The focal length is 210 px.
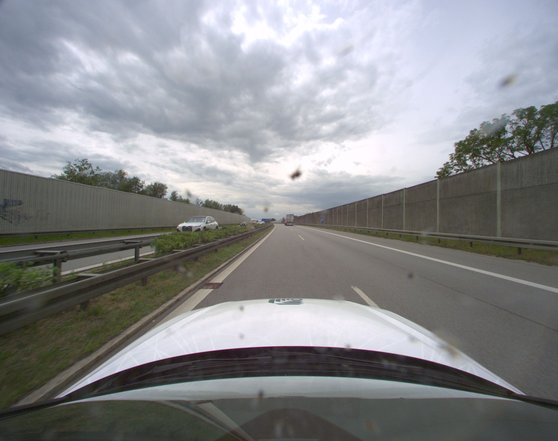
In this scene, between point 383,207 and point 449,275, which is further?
point 383,207

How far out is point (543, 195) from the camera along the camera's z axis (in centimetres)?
852

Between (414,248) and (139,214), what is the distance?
28.2 meters

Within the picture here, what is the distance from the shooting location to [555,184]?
815 centimetres

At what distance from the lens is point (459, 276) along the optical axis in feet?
17.5

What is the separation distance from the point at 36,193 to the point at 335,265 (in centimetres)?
2079

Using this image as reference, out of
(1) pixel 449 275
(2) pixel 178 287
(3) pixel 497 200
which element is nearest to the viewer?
(2) pixel 178 287

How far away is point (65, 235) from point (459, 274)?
23.7 meters

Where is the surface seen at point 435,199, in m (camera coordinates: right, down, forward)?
(10.67, -1.37, 14.58)

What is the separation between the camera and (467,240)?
973cm

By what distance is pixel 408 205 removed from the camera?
17.8 m

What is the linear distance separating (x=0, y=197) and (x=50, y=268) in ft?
57.5

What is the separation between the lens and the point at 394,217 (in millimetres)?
20014

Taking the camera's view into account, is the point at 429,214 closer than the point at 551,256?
No

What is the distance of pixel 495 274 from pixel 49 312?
9.11m

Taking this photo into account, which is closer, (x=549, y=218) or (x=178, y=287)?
(x=178, y=287)

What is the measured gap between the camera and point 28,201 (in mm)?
14199

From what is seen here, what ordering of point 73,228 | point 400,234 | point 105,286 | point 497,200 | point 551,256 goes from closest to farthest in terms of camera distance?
point 105,286
point 551,256
point 497,200
point 400,234
point 73,228

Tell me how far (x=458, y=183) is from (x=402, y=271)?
10.5m

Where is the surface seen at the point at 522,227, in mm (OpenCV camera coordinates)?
(10622, 347, 9256)

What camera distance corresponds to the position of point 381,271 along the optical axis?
6.03m

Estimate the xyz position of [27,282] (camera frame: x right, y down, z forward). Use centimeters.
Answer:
(-318, 78, 260)

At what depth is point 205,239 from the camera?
862 cm
